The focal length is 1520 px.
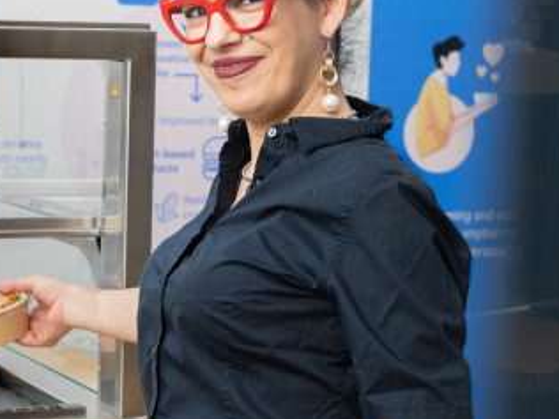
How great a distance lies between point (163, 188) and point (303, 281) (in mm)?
1745

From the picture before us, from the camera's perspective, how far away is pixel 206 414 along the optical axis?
177 centimetres

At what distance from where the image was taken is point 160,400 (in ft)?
5.97

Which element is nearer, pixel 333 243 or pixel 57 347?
pixel 333 243

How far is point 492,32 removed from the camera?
425 mm

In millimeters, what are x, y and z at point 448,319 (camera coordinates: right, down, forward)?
(176, 115, 1594)

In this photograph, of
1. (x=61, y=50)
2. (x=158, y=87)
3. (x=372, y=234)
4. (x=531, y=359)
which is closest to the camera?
(x=531, y=359)

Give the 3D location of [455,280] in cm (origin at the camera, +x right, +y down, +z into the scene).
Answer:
(19, 8, 167)

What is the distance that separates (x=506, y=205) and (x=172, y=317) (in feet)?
4.53

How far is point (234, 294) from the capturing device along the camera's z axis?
1.72 m

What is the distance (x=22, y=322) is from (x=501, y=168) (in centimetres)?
207

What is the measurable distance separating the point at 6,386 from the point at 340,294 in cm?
140

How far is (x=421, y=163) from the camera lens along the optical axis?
3725mm

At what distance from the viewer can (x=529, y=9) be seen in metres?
0.41

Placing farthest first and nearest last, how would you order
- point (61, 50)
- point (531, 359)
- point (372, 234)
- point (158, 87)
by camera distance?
point (158, 87) → point (61, 50) → point (372, 234) → point (531, 359)

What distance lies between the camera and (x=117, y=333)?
2.28 meters

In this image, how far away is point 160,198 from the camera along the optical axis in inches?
134

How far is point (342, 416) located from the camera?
1731mm

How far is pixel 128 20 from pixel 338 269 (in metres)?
1.82

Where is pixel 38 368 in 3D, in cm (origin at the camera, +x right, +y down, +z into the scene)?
(-46, 30, 289)

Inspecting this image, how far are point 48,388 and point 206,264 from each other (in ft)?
3.90

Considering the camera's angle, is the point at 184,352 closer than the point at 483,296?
No

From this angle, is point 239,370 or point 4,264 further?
point 4,264
